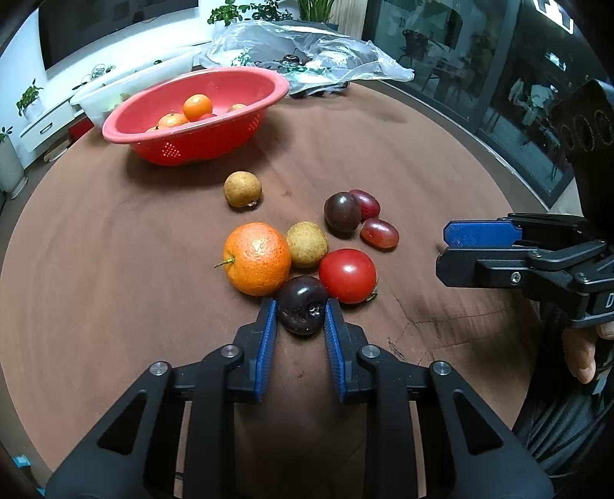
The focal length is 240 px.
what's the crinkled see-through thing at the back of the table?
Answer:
a clear plastic bag
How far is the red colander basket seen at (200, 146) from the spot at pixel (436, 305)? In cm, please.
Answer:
21.2 centimetres
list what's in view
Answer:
A brown round table with assorted small fruits, a red basket holding more fruit, a clear plastic bag, two grippers, and some plants in the background.
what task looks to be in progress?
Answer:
A gripper is picking up a dark round fruit from among the fruits on the table, possibly to sort them.
